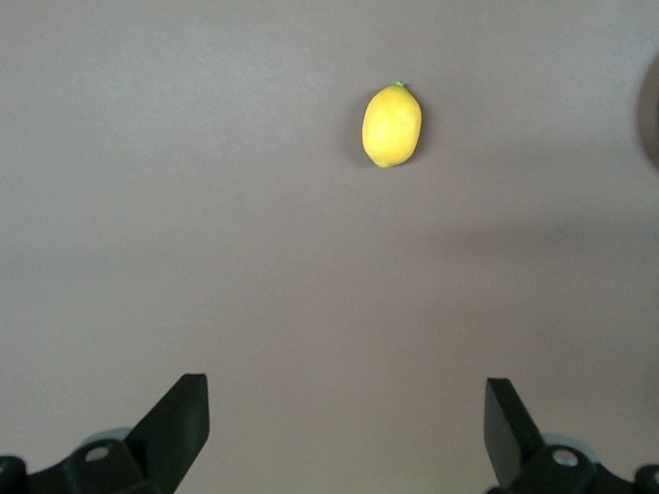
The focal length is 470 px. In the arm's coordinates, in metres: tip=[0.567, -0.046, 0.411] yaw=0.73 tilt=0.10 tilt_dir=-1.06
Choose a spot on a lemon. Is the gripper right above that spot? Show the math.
Lemon: pixel (393, 113)
Going straight down, the gripper lands at: (376, 211)
Offset right in the image ≈ 0.021 m
Offset up in the image ≈ 0.112 m
Image right, in the arm's axes = (cos(yaw), sin(yaw)) = (cos(0.73), sin(0.73)) = (0.745, 0.667)
Image up, in the arm's axes = (-sin(yaw), cos(yaw)) = (-0.667, 0.745)
Move = offset right × image right + offset up × image up = 0.021 × (0.745, 0.667) + 0.112 × (-0.667, 0.745) = (-0.059, 0.097) m
New position = tip + move = (0.567, -0.046) + (-0.059, 0.097) = (0.508, 0.051) m
Length of the move = √((-0.059)² + 0.097²) = 0.114 m
Lined up (within 0.02 m)? 0.114 ≥ 0.02, so no
